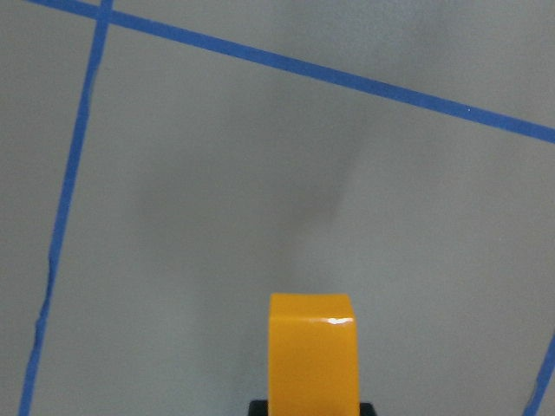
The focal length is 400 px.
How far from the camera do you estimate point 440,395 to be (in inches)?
12.53

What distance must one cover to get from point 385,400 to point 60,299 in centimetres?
28.0

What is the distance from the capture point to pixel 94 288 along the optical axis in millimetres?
331

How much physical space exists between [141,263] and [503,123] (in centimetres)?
29.7

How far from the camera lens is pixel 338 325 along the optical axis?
156 mm

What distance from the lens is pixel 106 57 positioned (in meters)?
0.309

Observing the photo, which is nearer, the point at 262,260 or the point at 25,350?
the point at 262,260

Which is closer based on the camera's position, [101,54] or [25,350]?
[101,54]

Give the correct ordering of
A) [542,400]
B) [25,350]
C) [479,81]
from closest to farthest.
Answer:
[479,81], [542,400], [25,350]

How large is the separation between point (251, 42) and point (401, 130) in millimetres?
129

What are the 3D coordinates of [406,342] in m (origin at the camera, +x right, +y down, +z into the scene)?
(0.100, 0.107, 0.315)

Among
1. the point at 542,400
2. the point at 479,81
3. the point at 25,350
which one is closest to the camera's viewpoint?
the point at 479,81

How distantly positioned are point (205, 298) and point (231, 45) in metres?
0.198

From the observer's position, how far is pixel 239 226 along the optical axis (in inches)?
12.44

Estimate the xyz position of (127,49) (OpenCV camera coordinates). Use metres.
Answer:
(-0.115, -0.120, 0.306)

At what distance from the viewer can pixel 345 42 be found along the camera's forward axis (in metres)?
0.293

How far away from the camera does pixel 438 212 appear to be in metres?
0.302

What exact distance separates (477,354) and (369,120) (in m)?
0.200

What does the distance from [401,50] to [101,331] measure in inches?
12.81

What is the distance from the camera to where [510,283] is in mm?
304

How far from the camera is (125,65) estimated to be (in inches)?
12.13

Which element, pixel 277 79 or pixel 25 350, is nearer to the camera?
pixel 277 79

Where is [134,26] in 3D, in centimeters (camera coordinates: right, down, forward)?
(-10.9, -13.7, 30.4)
